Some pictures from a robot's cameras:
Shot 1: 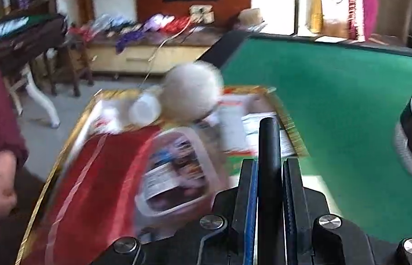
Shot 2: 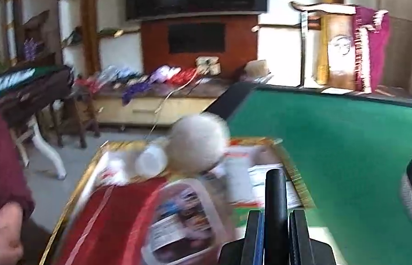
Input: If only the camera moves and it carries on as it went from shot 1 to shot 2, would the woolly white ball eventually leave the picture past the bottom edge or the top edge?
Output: the bottom edge
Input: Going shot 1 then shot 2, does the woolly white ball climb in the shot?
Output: no
